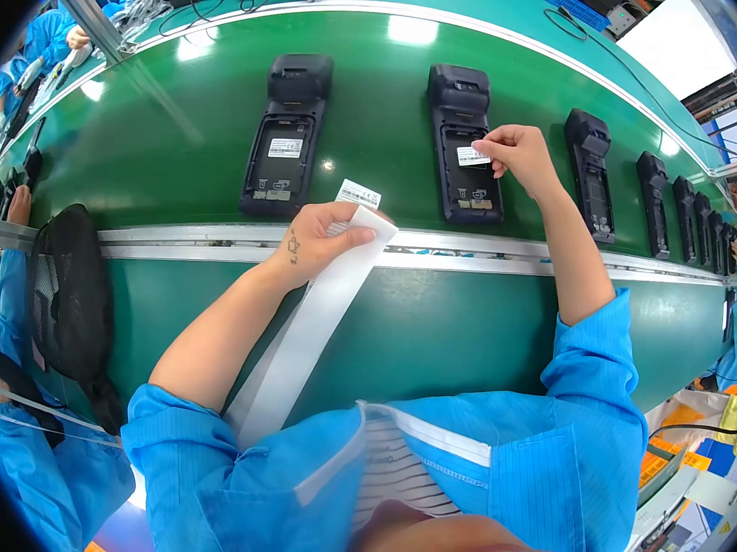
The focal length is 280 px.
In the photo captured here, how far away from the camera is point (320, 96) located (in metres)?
0.299

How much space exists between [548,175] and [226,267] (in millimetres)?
458

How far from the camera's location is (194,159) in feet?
2.810

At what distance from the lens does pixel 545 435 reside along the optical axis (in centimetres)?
14.9

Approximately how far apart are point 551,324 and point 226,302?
1.274ft

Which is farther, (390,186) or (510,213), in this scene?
(510,213)

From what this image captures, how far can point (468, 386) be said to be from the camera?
1.018 ft

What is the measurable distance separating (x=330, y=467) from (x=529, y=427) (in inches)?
6.31

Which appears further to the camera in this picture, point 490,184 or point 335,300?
point 490,184

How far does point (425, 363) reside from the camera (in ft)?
1.023

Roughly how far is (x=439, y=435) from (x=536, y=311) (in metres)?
0.218

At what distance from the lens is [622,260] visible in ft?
1.135

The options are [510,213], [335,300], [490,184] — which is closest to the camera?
[335,300]

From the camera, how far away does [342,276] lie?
0.272m

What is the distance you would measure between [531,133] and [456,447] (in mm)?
319

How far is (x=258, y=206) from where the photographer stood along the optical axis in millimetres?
296

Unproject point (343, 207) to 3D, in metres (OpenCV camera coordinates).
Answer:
(-0.023, -0.062, 0.252)

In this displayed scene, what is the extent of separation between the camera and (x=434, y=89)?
0.984 feet

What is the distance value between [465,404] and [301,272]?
0.662 ft

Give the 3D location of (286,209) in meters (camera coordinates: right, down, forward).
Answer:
(-0.091, -0.073, 0.297)

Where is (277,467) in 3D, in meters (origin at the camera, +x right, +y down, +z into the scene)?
(-0.080, 0.165, 0.195)

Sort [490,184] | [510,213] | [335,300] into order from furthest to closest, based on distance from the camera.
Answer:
1. [510,213]
2. [490,184]
3. [335,300]
